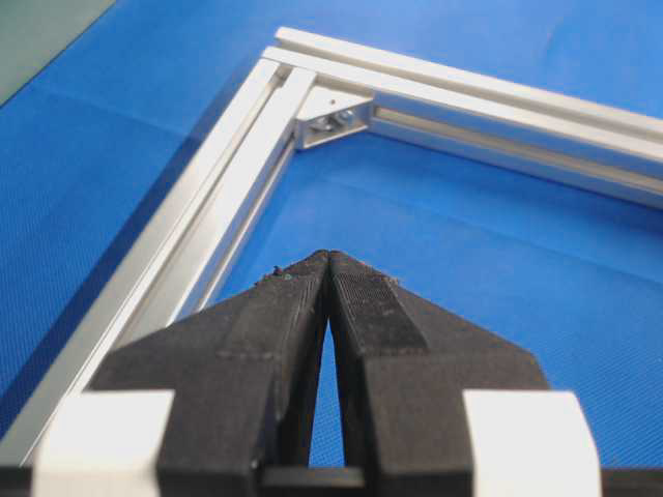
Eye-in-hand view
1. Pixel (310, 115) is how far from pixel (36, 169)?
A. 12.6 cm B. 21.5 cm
A.
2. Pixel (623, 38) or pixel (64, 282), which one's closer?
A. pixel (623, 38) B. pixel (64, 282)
B.
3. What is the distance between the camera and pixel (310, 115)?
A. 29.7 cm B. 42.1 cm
A.
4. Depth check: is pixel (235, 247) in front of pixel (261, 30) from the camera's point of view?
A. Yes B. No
A.
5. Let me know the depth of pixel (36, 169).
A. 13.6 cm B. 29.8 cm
B.
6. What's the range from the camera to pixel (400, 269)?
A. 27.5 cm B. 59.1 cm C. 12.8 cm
A.
